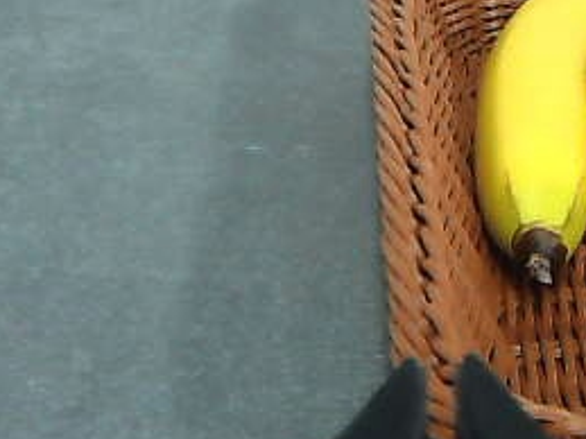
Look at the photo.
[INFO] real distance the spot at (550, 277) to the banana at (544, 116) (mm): 57
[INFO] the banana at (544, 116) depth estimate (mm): 308
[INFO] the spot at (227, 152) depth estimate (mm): 380
